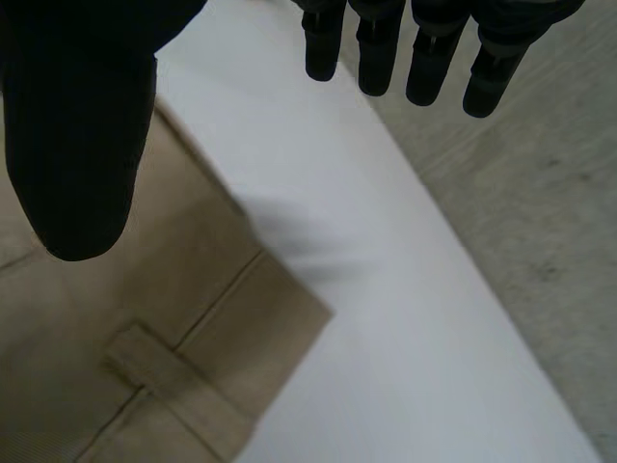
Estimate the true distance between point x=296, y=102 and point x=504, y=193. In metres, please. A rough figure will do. Somewhere around 0.31 metres.
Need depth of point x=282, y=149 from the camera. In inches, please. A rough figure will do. Somewhere near 13 inches.
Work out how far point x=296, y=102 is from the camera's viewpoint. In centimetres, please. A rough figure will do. Roughly 41 centimetres from the viewpoint.
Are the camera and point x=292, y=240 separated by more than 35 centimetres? no
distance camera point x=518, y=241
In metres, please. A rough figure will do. Looks like 0.50 metres.
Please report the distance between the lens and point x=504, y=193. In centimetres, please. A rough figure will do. Point x=504, y=193 sits about 51 centimetres away.
